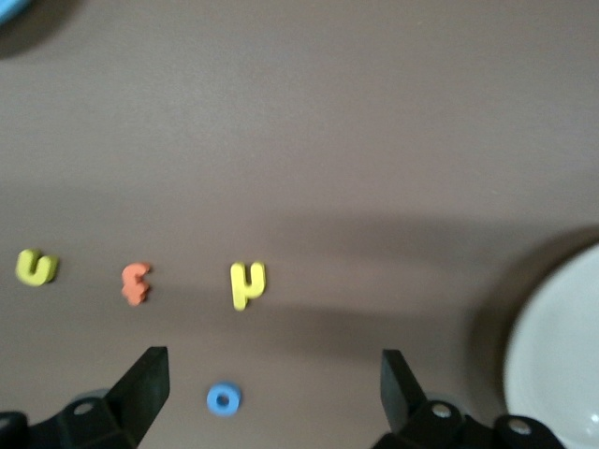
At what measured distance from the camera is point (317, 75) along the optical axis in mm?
241

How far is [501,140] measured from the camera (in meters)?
0.240

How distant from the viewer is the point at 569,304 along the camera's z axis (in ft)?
0.800

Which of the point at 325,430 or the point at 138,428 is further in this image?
the point at 325,430

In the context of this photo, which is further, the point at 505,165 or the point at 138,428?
the point at 505,165

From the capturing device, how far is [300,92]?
0.243 meters

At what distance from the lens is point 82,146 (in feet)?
0.845

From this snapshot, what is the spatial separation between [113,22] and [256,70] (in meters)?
0.103

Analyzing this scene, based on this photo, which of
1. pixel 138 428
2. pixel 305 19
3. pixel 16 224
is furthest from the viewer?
pixel 16 224

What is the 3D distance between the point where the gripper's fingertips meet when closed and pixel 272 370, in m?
0.125

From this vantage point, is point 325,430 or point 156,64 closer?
point 156,64

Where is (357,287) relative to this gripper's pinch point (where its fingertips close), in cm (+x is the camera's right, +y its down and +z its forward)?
(5.1, -1.5, 9.9)

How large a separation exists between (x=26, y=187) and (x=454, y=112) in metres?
0.309

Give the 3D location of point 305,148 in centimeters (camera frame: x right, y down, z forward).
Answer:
(0.3, -5.3, 24.9)

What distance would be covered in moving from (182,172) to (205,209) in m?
0.030

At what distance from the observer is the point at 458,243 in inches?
9.95

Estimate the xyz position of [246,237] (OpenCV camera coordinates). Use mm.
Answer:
(-40, 8, 261)

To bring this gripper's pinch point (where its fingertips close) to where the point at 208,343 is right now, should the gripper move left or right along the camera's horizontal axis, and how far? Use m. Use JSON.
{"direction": "left", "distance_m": 0.061}

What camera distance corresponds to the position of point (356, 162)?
0.815 feet

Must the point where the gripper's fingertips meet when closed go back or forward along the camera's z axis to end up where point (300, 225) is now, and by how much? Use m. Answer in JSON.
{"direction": "forward", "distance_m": 0.094}

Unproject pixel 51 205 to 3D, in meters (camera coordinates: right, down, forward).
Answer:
(-0.186, -0.015, 0.266)

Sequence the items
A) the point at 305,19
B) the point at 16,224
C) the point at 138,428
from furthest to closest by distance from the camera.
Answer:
the point at 16,224, the point at 305,19, the point at 138,428

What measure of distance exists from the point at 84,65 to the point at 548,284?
1.123 ft

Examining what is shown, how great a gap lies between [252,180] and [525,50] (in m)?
0.198

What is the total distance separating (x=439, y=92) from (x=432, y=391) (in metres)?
0.216

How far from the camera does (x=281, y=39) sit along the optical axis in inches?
9.39

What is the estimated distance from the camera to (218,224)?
10.28 inches
